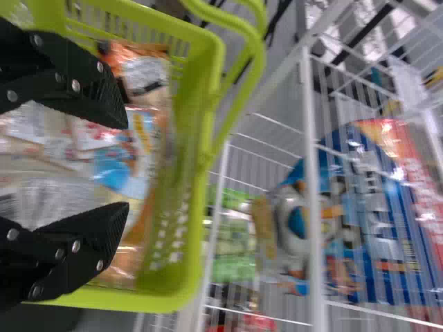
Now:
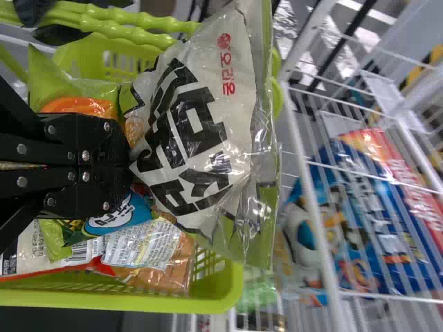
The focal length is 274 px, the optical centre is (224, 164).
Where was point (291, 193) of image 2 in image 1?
[291, 174]
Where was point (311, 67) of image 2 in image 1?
[335, 43]
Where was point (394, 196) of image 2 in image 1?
[403, 198]
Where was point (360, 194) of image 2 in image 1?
[366, 190]
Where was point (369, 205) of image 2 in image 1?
[374, 204]
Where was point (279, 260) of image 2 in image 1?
[263, 242]
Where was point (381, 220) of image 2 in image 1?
[383, 223]
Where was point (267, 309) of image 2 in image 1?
[242, 283]
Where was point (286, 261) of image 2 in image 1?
[270, 245]
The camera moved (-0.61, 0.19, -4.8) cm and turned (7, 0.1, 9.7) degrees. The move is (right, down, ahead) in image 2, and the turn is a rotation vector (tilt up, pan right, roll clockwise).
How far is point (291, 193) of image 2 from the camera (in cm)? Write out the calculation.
Match in image 1: (291, 174)
Lens distortion: small
Corrected for the turn = (291, 174) rotated by (-7, -0.1, -9.7) degrees = (295, 196)
Parallax in x = 295 - 291 = 4 px, too small to triangulate
Depth by eye ~ 57.3 cm
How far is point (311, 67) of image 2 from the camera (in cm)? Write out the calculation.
Match in image 1: (335, 43)
Lens distortion: small
Corrected for the turn = (335, 43) rotated by (-7, -0.1, -9.7) degrees = (311, 65)
Parallax in y = 65 - 67 = -2 px, too small to triangulate
Depth by eye ~ 277.1 cm
